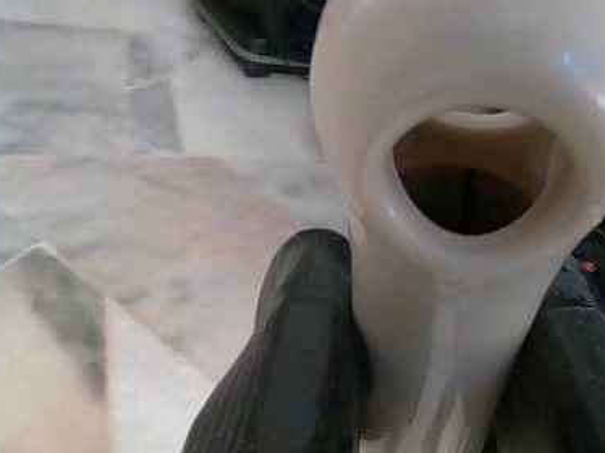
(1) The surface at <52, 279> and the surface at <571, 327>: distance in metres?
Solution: 0.895 m.
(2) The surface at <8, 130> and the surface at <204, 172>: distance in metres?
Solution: 0.280 m.
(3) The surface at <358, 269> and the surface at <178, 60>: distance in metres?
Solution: 1.203 m.
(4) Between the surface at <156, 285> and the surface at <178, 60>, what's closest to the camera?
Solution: The surface at <156, 285>.
